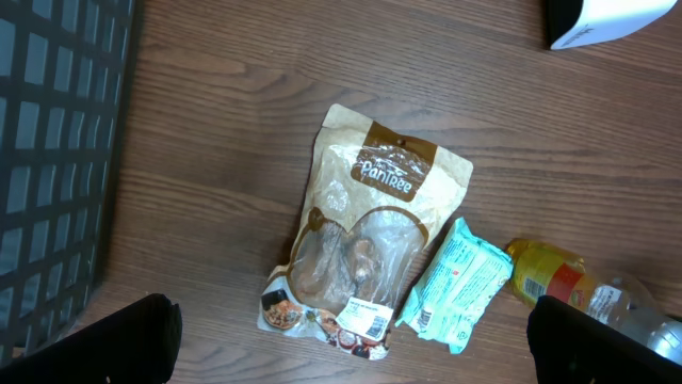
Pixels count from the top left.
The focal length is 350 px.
Looking from the bottom of the picture upward, is the white barcode scanner seen later than the teal packet at pixel (467, 273)?
yes
Which way, right or left in the camera view, would the teal packet at pixel (467, 273) need to slide to close the horizontal gap with the white barcode scanner?
right
If I poke the teal packet at pixel (467, 273) on its right side, will it slide toward the centre of the photo?
yes
Suppose the picture is spun 180°: on which side of the white barcode scanner does the brown snack pouch land, right or left?
right
